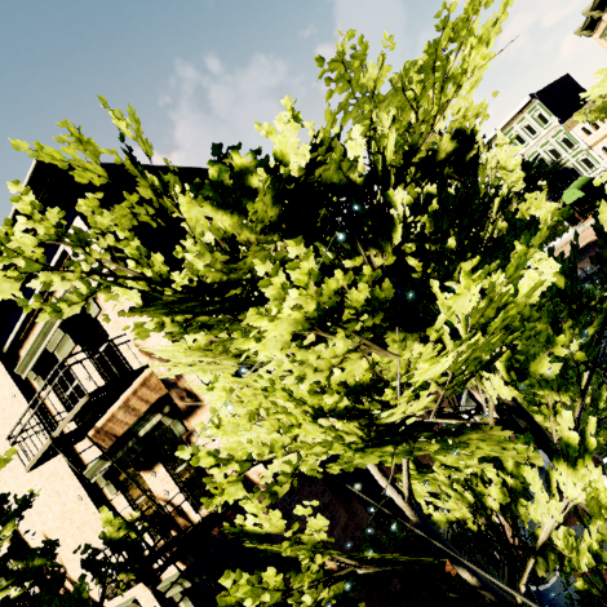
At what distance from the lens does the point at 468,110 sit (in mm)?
4260

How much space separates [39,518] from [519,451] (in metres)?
12.7

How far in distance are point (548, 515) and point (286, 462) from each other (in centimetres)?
259

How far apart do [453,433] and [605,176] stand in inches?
103

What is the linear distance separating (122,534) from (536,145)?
53396 millimetres

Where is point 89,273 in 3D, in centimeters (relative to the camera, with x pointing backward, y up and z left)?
(-389, 31, 205)

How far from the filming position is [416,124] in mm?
3859

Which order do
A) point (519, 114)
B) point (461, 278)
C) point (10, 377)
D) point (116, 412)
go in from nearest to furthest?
point (461, 278) → point (116, 412) → point (10, 377) → point (519, 114)

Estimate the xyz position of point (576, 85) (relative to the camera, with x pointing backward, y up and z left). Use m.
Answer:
(-48.42, 26.00, -32.34)

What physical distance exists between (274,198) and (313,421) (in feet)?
6.84

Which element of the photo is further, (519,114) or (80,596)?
(519,114)

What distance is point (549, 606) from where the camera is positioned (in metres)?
9.96

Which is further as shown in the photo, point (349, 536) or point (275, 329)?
point (349, 536)

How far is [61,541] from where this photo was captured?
11.4 m

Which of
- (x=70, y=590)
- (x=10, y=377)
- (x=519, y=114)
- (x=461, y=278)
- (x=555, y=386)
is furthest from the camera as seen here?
(x=519, y=114)

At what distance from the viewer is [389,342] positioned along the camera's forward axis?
15.1 ft

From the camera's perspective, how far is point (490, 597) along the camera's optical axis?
5.06 m

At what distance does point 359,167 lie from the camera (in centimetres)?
368

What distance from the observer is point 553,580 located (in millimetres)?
9906

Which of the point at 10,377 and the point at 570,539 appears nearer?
the point at 570,539

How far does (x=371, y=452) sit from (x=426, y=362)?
1822 millimetres

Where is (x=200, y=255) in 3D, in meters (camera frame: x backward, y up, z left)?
(-4.35, 0.53, 1.10)

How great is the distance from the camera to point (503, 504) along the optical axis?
5.59 m
